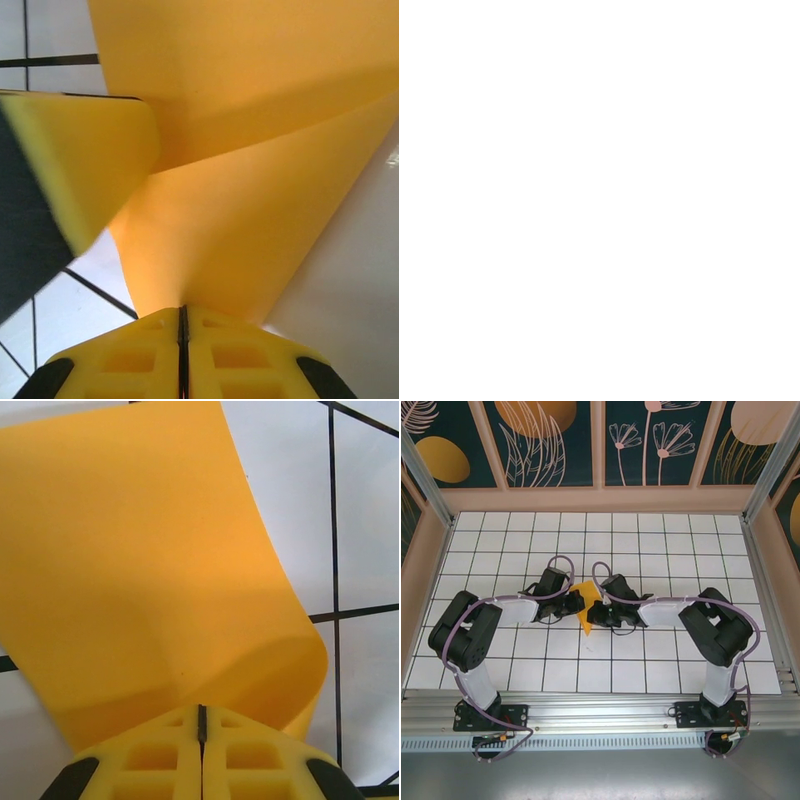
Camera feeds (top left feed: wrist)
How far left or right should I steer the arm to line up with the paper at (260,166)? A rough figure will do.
2 centimetres right
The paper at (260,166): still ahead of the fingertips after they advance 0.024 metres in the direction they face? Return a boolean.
False
